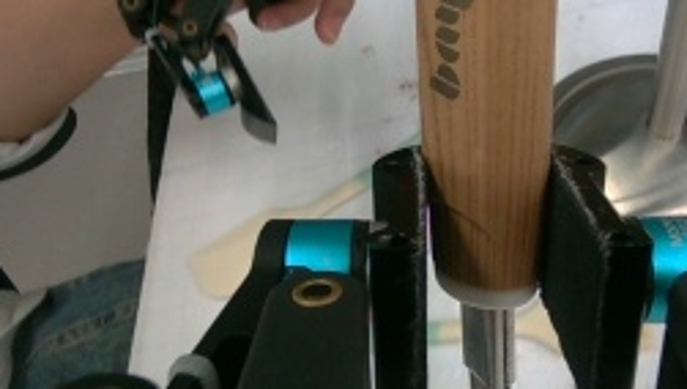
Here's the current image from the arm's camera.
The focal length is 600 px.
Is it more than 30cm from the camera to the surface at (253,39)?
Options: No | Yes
Yes
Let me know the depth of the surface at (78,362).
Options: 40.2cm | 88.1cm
40.2cm
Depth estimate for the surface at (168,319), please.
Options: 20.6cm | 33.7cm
33.7cm
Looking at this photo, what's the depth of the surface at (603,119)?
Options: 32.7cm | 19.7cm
32.7cm
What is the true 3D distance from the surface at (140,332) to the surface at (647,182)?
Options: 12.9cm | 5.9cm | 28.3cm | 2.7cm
28.3cm
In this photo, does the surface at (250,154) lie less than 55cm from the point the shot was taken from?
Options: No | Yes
Yes
